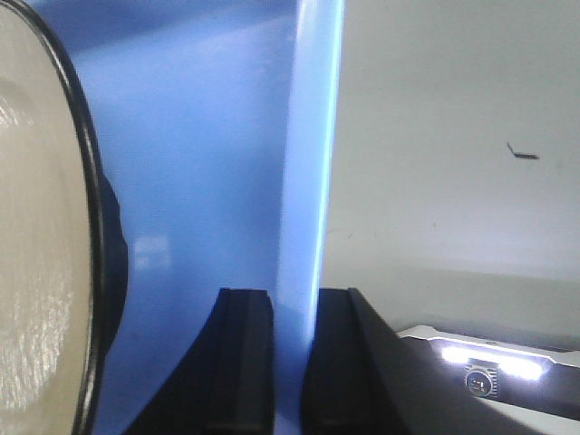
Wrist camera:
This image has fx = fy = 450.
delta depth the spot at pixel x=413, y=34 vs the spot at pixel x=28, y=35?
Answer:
Subtracting the depth of the spot at pixel x=28, y=35 from that of the spot at pixel x=413, y=34 gives 981 millimetres.
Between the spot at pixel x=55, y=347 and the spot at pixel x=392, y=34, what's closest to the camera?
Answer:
Weighing the spot at pixel x=55, y=347 against the spot at pixel x=392, y=34 for camera distance, the nearer is the spot at pixel x=55, y=347.
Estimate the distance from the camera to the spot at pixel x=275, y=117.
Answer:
From where the picture was taken, the spot at pixel x=275, y=117 is about 180 millimetres away.
